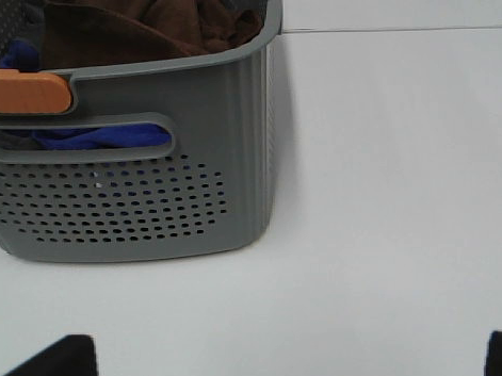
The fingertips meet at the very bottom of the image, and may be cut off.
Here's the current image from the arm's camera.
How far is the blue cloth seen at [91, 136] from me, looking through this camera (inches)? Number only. 13.0
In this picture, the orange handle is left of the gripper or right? left
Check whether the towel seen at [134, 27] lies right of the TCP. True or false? False.
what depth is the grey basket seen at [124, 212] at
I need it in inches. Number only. 15.2
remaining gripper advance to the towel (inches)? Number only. 14.9
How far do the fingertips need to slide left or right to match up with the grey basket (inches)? 4.7 to the left
